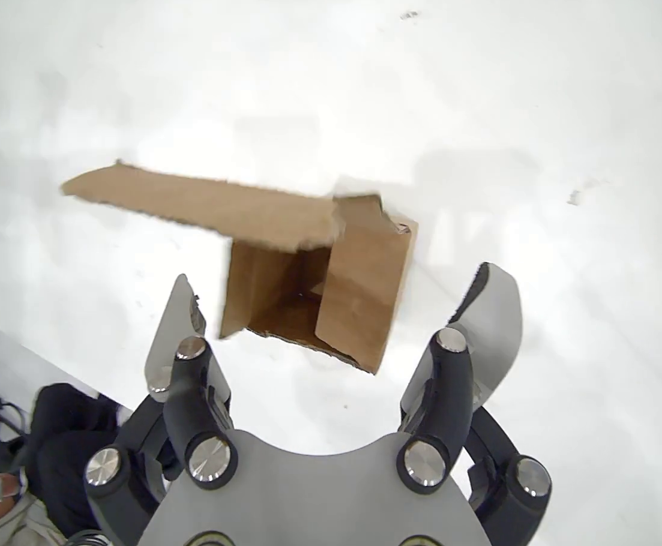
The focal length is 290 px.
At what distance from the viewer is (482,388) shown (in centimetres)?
7.6

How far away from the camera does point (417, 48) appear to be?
0.18 metres

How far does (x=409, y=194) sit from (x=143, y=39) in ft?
0.86

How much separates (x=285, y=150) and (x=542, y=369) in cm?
25.6

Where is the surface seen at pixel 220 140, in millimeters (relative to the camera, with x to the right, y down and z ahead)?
(-93, -109, 233)

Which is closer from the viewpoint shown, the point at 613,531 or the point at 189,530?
the point at 189,530

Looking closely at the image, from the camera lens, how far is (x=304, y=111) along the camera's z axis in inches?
8.23

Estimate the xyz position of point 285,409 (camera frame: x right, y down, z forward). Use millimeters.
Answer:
(-47, 135, 288)

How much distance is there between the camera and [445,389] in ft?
0.23

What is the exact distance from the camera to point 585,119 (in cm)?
16.1

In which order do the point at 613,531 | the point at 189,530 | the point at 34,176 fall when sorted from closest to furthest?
the point at 189,530
the point at 613,531
the point at 34,176

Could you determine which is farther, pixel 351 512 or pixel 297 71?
pixel 297 71

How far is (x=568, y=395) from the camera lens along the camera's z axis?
0.680 feet

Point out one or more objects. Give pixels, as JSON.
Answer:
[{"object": "carton", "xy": [358, 291]}]

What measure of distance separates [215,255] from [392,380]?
0.630 ft

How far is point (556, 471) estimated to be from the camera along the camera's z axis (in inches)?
8.85

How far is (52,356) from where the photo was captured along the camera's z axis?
375mm

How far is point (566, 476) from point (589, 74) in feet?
0.98
